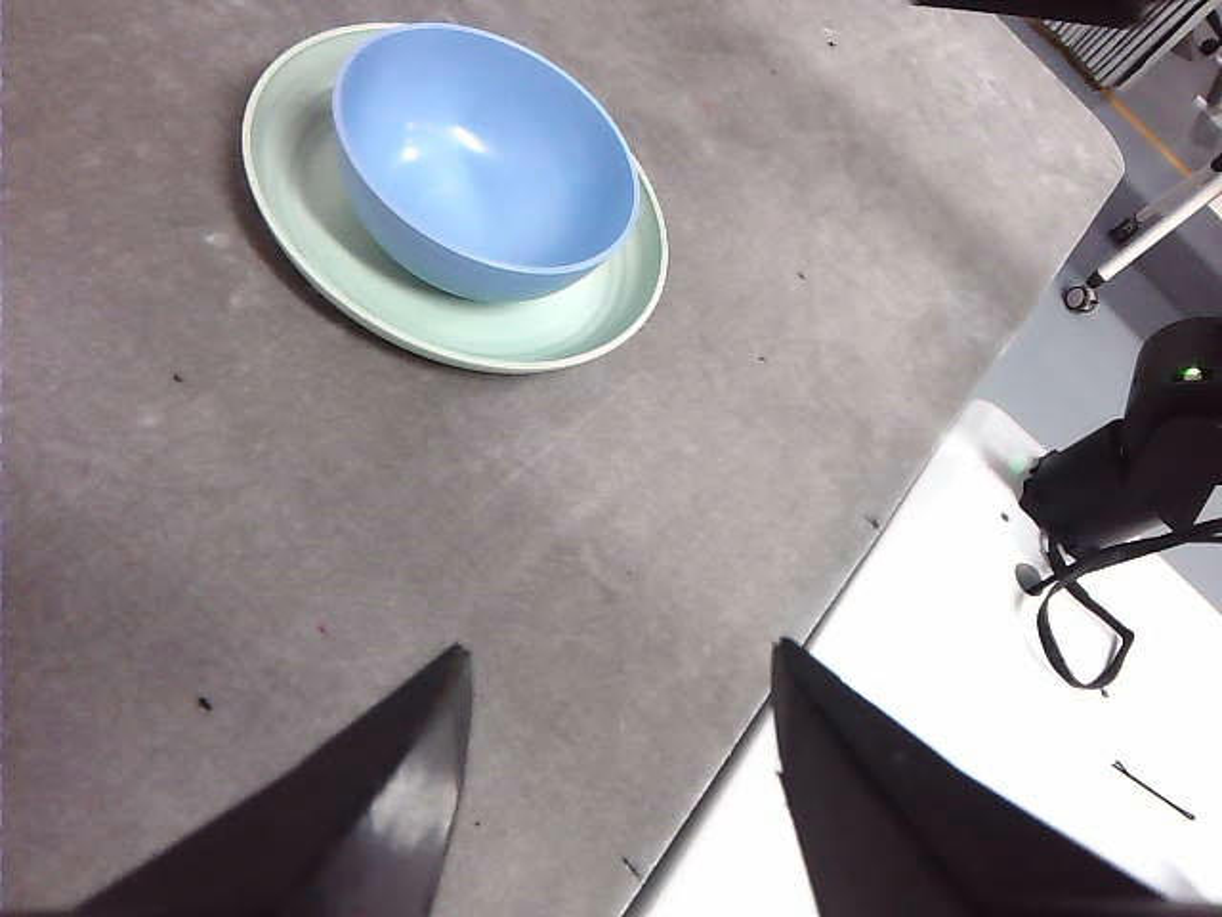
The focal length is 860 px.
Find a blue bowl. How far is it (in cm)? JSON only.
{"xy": [489, 172], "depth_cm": 44.3}
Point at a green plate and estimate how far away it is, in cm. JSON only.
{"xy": [562, 329], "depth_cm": 41.7}
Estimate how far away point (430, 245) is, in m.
0.347
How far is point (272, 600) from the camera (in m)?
0.304
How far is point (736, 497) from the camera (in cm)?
42.2
